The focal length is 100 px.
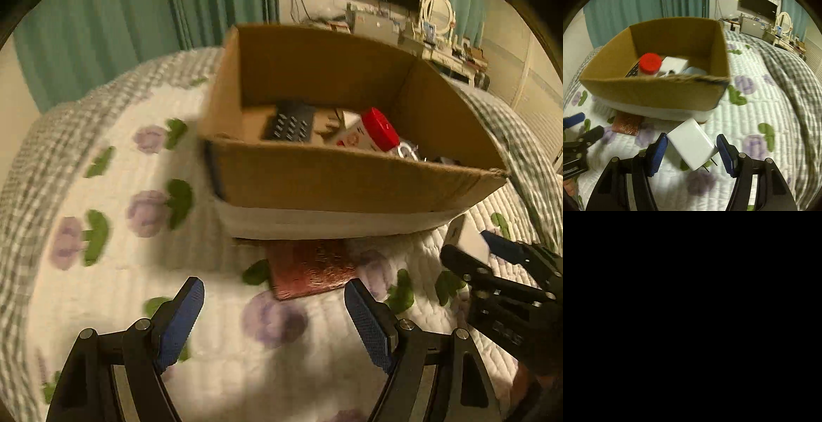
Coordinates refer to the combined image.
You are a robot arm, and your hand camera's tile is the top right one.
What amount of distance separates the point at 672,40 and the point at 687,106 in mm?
197

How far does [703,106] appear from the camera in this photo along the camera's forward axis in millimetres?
98

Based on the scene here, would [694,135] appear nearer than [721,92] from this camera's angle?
No

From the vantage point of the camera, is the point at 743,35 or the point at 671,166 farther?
the point at 743,35

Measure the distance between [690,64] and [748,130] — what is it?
0.613 ft

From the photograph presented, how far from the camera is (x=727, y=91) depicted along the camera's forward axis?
0.182m

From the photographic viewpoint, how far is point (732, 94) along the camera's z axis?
17.7 cm

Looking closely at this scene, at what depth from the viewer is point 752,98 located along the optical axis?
0.162 meters

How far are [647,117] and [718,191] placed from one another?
17.2cm

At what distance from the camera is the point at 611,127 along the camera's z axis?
15.3cm

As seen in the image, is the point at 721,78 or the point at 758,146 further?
the point at 758,146

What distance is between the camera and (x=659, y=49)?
0.226 m

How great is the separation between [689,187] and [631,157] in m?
0.103

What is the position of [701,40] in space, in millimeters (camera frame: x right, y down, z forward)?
(21, -160, 196)

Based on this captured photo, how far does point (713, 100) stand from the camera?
0.088m

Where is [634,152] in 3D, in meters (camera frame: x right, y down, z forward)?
(-0.095, 0.071, 0.133)

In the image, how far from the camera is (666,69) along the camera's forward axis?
0.178m
